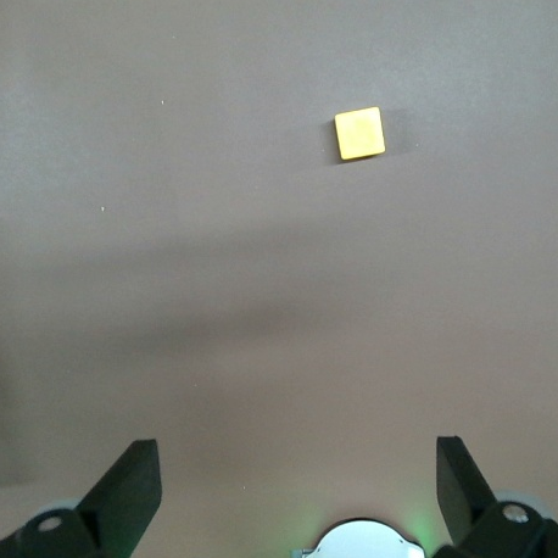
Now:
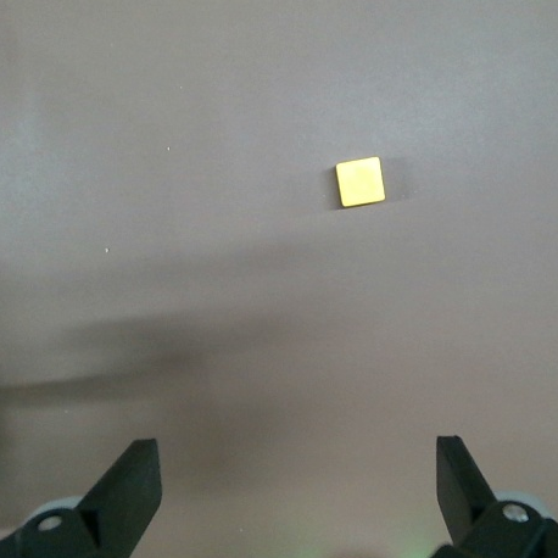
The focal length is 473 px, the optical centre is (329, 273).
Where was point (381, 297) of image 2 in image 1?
[382, 254]
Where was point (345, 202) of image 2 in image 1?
[344, 156]
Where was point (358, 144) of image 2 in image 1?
[357, 95]
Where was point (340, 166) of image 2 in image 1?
[339, 117]
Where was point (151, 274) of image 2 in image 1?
[149, 233]
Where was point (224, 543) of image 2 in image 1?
[228, 501]
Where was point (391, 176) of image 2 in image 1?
[392, 128]
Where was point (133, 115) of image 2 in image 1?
[125, 67]
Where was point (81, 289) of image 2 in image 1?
[78, 248]
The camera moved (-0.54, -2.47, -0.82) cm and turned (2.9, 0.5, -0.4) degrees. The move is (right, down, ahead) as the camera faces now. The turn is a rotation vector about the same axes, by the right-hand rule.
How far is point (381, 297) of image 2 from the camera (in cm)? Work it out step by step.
In image 1: (382, 254)
Lens distortion: small
With the camera's turn undone = (382, 254) rotated by (-2.9, -0.5, 0.4) degrees = (378, 278)
Disparity in y = 278 - 297 = -19 px
Pixels from centre = 278 - 273 = 5 px
Depth = (focal length * move down - pixels from centre * move ahead) / disparity = (473 * (-2.47) - 5 * (-0.82)) / (-19) = (-1168.31 - (-4.1)) / (-19) = -1164.21 / (-19) = 61.3 cm
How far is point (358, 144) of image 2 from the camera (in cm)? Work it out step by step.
In image 1: (357, 95)
Lens distortion: small
With the camera's turn undone = (357, 95) rotated by (-2.9, -0.5, 0.4) degrees = (354, 122)
Disparity in y = 122 - 144 = -22 px
Pixels from centre = 122 - 273 = -151 px
Depth = (focal length * move down - pixels from centre * move ahead) / disparity = (473 * (-2.47) - (-151) * (-0.82)) / (-22) = (-1168.31 - 123.82) / (-22) = -1292.13 / (-22) = 58.7 cm
